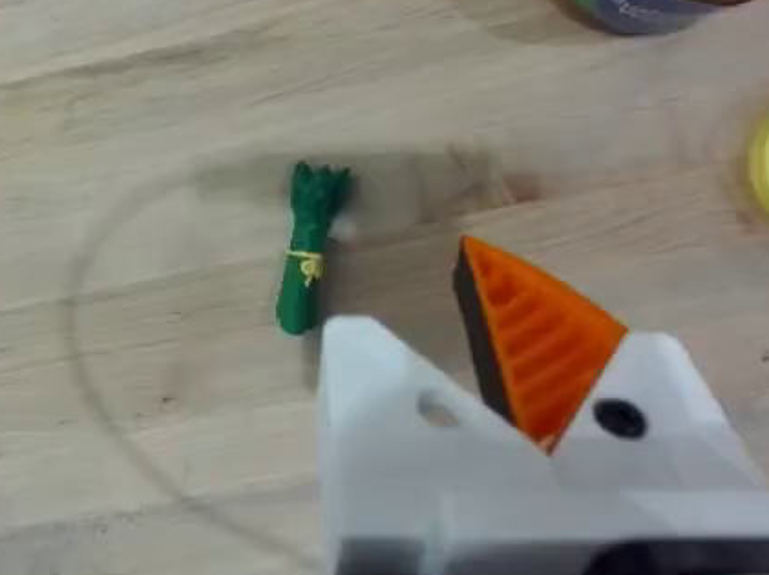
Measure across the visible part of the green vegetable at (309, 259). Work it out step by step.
Real span ≈ 10.4 cm
Edge pixels: (299, 334), (323, 164)
Span in pixels = √((323 - 299)² + (334 - 164)²) = 172 px
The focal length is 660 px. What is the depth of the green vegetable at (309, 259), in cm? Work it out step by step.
Depth = focal length · real span / span in pixels = 660 · 10.4 / 172 = 39.9 cm
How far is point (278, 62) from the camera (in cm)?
42.5
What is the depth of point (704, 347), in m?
0.398
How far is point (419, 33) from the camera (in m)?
0.421
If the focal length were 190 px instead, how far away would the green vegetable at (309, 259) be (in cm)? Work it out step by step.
Depth = focal length · real span / span in pixels = 190 · 10.4 / 172 = 11.5 cm
